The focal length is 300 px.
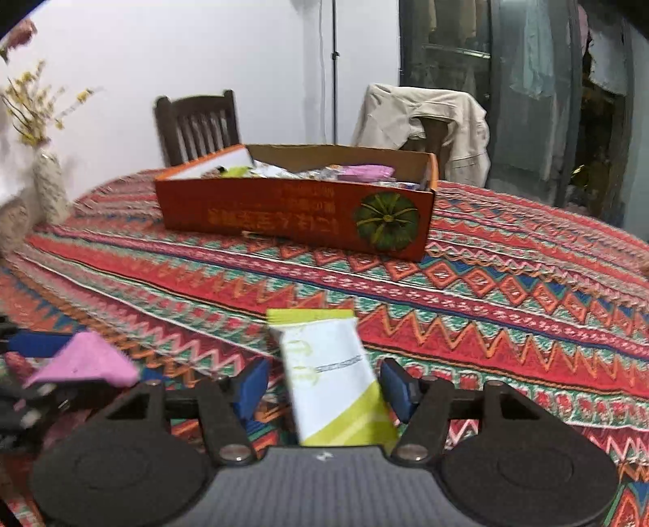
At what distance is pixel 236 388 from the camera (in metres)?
0.098

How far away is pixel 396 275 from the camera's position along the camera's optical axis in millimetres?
253

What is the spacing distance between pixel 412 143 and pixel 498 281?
101.7 centimetres

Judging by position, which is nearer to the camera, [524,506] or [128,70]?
[524,506]

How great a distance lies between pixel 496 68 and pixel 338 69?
0.971 m

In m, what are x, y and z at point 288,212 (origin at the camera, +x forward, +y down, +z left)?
(0.282, -0.078, 0.036)

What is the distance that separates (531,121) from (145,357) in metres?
2.561

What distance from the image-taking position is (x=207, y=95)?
877 mm

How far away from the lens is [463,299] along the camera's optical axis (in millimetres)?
225

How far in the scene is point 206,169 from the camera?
0.397m

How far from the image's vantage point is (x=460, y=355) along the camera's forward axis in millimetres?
178

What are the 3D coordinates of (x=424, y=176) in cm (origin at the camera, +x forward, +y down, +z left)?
(41.7, -17.8, -15.0)

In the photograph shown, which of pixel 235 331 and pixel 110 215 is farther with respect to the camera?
pixel 110 215

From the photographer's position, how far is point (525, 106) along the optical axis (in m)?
1.535

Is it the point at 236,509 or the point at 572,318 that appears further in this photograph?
the point at 572,318

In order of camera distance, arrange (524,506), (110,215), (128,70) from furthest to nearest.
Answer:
(128,70)
(110,215)
(524,506)

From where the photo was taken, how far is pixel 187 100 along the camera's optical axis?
0.795 meters

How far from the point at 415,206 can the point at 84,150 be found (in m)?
0.841

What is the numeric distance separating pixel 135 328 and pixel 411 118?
1161mm

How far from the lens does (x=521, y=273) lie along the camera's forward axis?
0.258 meters

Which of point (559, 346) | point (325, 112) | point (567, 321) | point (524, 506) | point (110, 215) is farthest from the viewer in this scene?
point (325, 112)

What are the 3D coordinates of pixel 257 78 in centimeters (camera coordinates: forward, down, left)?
(115.7, -103.1, 32.7)

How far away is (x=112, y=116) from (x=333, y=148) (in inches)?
27.34
